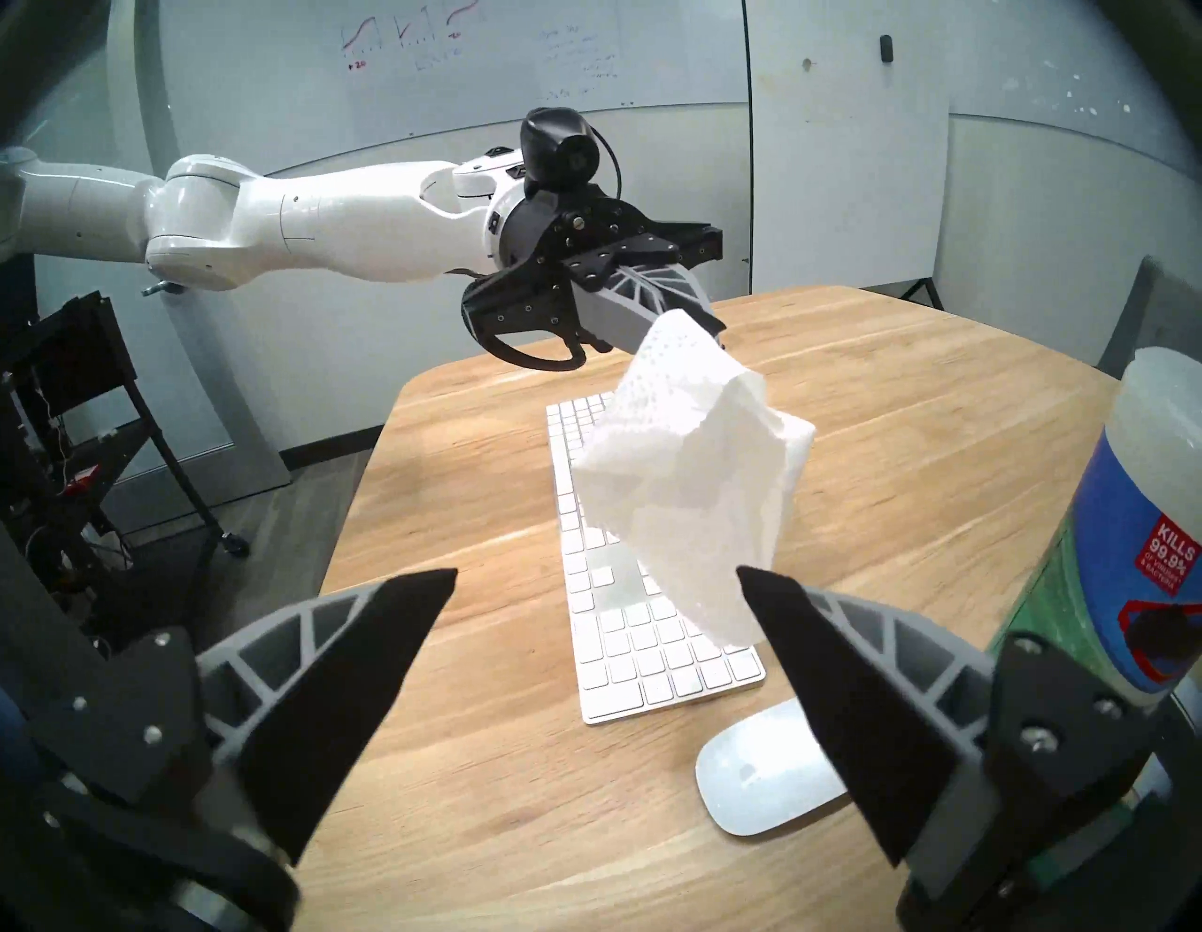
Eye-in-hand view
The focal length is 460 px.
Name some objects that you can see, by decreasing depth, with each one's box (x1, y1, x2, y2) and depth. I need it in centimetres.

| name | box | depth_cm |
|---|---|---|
| whiteboard | [747, 0, 948, 293] | 169.3 |
| whiteboard | [160, 0, 747, 173] | 128.3 |
| white keyboard | [546, 393, 765, 724] | 29.3 |
| white computer mouse | [695, 698, 846, 836] | 21.3 |

